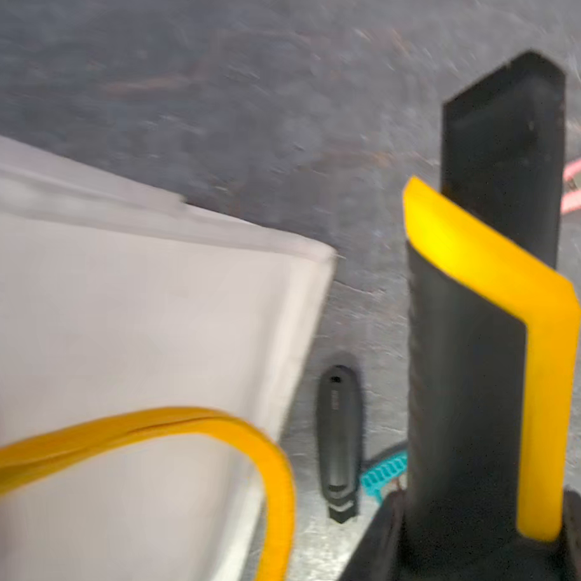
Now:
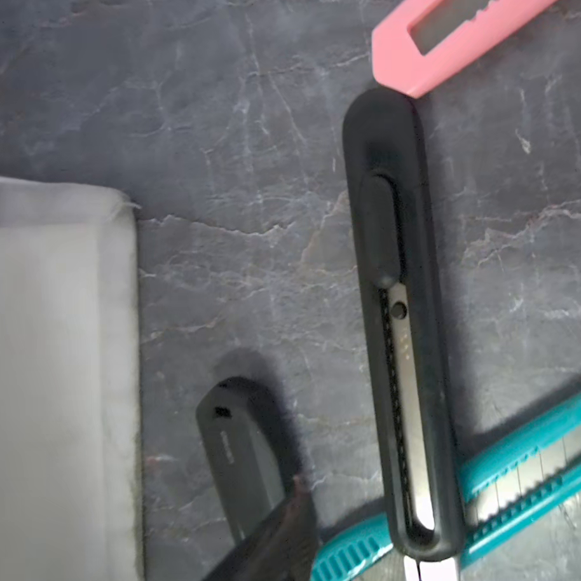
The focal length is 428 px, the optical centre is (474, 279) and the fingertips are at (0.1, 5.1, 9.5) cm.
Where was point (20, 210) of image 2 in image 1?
[292, 247]
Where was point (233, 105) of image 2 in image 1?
[372, 231]
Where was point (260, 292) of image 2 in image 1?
[362, 322]
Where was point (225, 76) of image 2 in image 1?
[371, 217]
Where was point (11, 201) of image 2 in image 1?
[288, 242]
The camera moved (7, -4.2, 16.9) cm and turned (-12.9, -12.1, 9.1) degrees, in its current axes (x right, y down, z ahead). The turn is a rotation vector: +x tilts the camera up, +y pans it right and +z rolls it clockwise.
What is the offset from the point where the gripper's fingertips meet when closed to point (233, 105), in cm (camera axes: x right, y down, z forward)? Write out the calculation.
Match in image 1: (372, 231)
Lens distortion: small
Without the rotation = (372, 231) rotated by (12.9, 12.1, -9.1) degrees = (447, 142)
Parallax in x = 447 - 233 = 214 px
Pixels from centre = 447 - 474 = -27 px
Depth = (focal length × move right - pixels from centre × move ahead) / parallax = (428 × 7 - (-27) × 16.9) / 214 = (2996 - (-456.3)) / 214 = 3452.3 / 214 = 16.1 cm
Right of the camera ≈ -9.0 cm
Down from the camera ≈ -6.1 cm
Offset = (right, down, depth) - fingertips = (-9.0, -6.1, 16.1) - (0.1, 5.1, 9.5) = (-9.1, -11.2, 6.6) cm
Would closing now pinch that exact spot? no
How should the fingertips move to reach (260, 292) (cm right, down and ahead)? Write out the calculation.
Match in image 1: (362, 322)
Lens distortion: small
Without the rotation = (362, 322) rotated by (12.9, 12.1, -9.1) degrees = (455, 235)
Parallax in x = 455 - 260 = 195 px
Pixels from centre = 455 - 474 = -19 px
Depth = (focal length × move right - pixels from centre × move ahead) / parallax = (428 × 7 - (-19) × 16.9) / 195 = (2996 - (-321.1)) / 195 = 3317.1 / 195 = 17.0 cm
Right of the camera = (x - centre x) × depth / focal length = (260 - 474) × 17.0 / 428 = -8.5 cm
Down from the camera = (y - centre y) × depth / focal length = (292 - 279) × 17.0 / 428 = 0.5 cm
Offset = (right, down, depth) - fingertips = (-8.5, 0.5, 17.0) - (0.1, 5.1, 9.5) = (-8.6, -4.6, 7.5) cm
Would closing now pinch that exact spot? no
